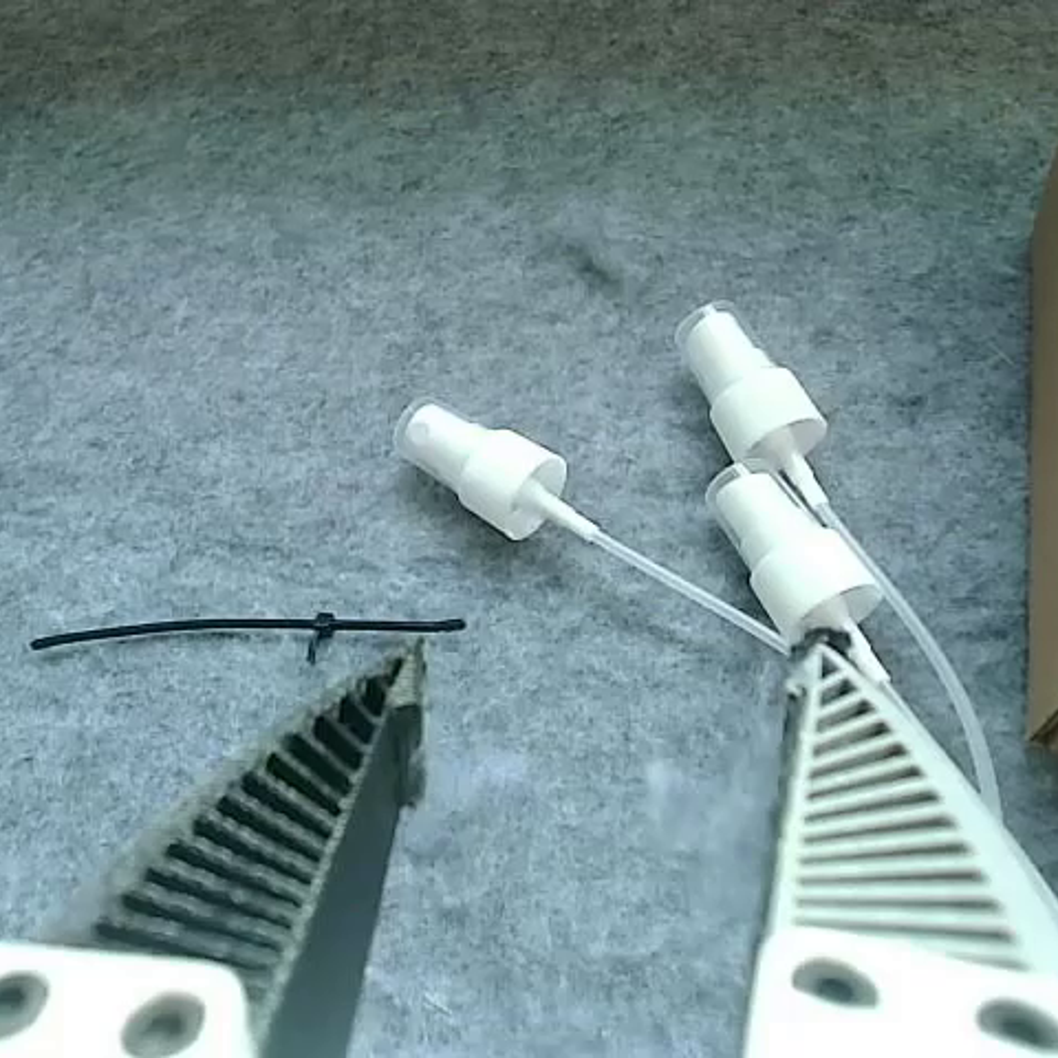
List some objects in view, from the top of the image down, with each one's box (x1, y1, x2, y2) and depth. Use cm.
1. white spray nozzle: [674, 302, 827, 481]; 23.0 cm
2. white spray nozzle: [395, 401, 597, 540]; 23.1 cm
3. white spray nozzle: [708, 465, 882, 644]; 20.9 cm
4. black cable tie: [29, 611, 467, 663]; 23.8 cm

